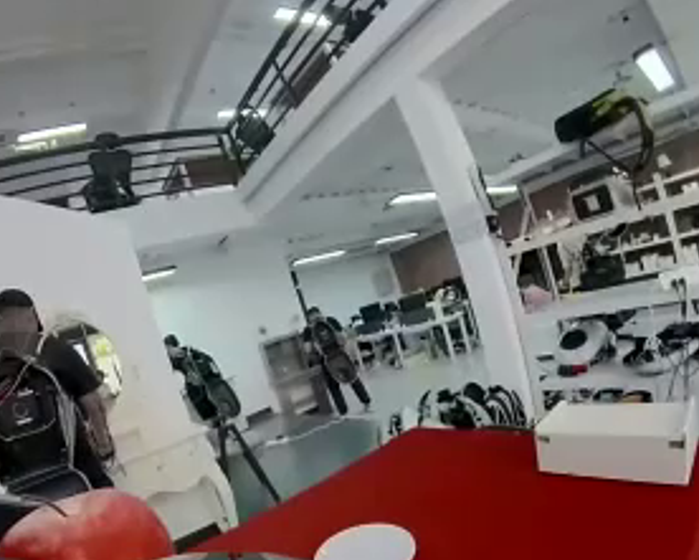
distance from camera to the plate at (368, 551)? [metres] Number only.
0.50
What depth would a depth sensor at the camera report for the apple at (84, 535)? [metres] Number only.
0.10
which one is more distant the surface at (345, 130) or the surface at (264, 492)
surface at (345, 130)
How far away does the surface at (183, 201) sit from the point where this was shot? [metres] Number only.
3.87
